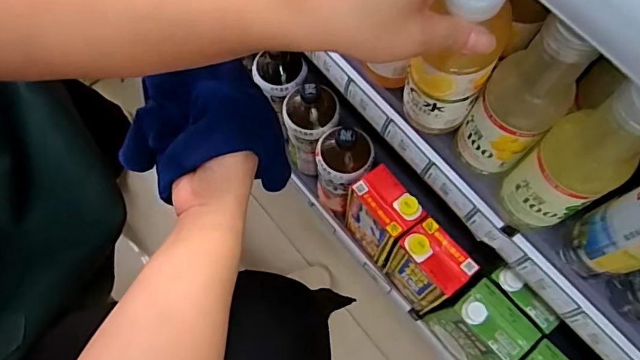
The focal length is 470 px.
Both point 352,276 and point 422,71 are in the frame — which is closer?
point 422,71

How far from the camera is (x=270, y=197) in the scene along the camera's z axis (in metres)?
0.940

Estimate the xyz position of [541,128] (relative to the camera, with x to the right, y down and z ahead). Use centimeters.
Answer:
(17.2, -4.0, 36.2)

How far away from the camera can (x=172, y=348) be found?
29.0 centimetres

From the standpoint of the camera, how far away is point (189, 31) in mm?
256

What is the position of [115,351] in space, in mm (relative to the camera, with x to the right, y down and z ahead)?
(-126, 106, 291)

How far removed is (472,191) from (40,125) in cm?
47.8

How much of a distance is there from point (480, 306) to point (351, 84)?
299 millimetres

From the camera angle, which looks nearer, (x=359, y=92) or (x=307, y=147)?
(x=359, y=92)

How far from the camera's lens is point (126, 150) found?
415mm

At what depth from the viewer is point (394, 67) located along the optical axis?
0.464 meters

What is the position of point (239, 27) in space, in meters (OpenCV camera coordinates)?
(-0.044, -0.083, 0.257)

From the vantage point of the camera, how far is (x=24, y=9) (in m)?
0.232

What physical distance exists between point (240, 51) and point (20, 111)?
1.182 ft

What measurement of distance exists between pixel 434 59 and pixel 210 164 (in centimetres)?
18.1

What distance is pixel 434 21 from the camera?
11.13 inches

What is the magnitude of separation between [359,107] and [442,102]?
0.495ft

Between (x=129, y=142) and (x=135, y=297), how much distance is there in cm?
15.1

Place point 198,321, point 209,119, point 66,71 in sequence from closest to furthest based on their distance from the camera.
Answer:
1. point 66,71
2. point 198,321
3. point 209,119

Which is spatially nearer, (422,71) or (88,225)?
(422,71)

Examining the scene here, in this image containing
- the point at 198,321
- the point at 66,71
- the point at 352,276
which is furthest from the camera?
the point at 352,276

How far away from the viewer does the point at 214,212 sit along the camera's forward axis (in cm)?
35.6

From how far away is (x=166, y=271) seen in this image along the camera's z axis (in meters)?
0.327
